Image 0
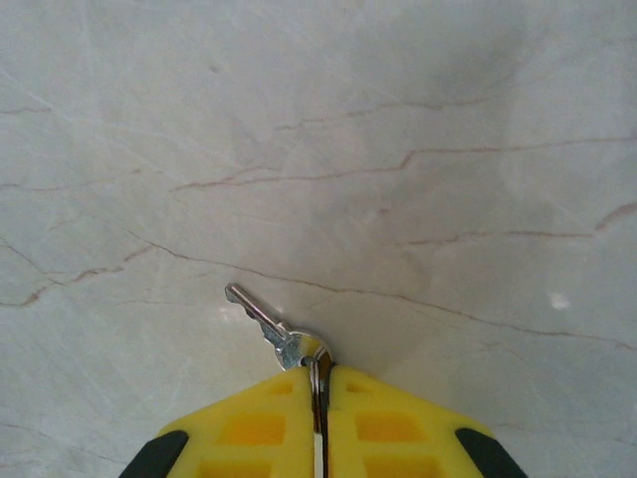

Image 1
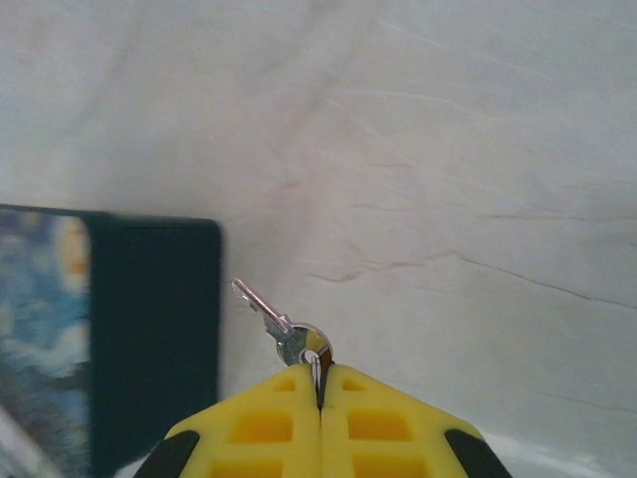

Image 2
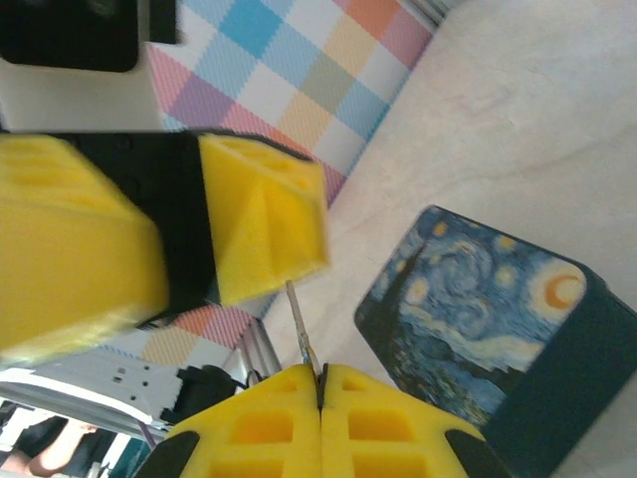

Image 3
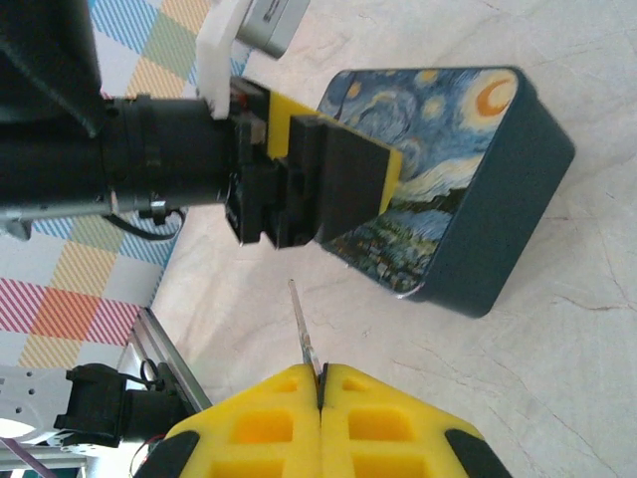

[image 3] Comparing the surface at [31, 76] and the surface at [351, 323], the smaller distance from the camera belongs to the surface at [31, 76].
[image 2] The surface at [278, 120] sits 0.76 m from the camera.
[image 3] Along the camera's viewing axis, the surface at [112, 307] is 0.74 m out.
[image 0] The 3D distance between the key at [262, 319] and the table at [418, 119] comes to 0.05 m.
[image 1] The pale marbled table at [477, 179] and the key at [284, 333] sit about 0.09 m from each other.
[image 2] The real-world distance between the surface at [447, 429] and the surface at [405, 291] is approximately 0.26 m.
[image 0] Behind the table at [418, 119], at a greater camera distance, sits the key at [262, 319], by 0.02 m.
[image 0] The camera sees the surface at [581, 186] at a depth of 0.07 m.
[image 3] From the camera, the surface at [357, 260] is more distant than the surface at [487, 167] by 0.04 m.
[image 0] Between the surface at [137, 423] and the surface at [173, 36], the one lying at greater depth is the surface at [137, 423].
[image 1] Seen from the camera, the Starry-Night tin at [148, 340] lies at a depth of 0.19 m.
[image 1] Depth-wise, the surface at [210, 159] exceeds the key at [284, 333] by 0.14 m.
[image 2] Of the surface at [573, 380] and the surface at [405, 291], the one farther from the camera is the surface at [405, 291].
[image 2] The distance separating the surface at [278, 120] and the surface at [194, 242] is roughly 0.65 m.
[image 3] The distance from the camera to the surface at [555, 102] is 0.25 m.
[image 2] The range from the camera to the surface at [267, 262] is 0.11 m.
